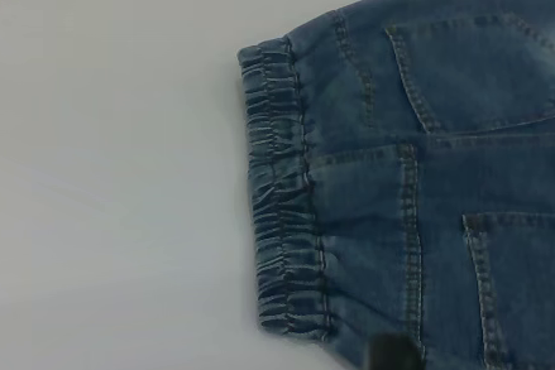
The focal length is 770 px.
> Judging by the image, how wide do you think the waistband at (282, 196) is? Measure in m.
about 0.042 metres
